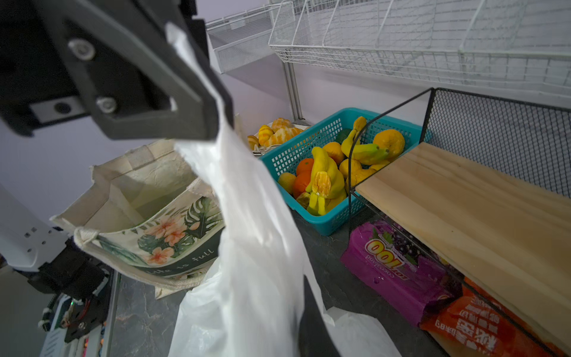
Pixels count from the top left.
Q1. To push the red snack bag at pixel x=468, y=322 off the farther of the photo's left and right edges, which side of it do I poke, left or right?
A1. right

Q2. If the photo were mistakenly rotated 180 degrees and then flipped top-to-bottom, which side of centre would the purple snack bag at pixel x=405, y=283 be on, left or right?
A2. left

Q3. If the image were rotated 180 degrees, which side would the purple snack bag at pixel x=405, y=283 be on, left or right?
A3. left

